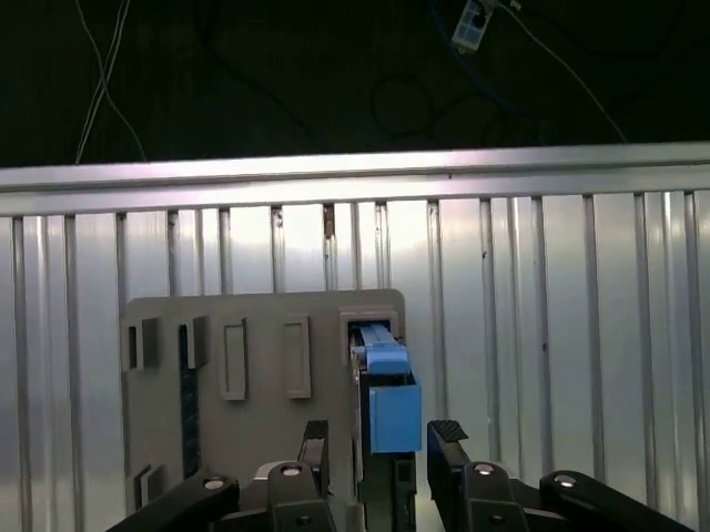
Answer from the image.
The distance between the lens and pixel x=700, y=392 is 13.1 inches.
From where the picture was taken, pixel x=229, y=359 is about 12.5 inches away.
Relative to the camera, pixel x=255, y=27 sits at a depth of 46.2 inches.
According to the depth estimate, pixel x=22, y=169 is 12.8 inches from the camera.
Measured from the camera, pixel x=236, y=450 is 12.8 inches away.
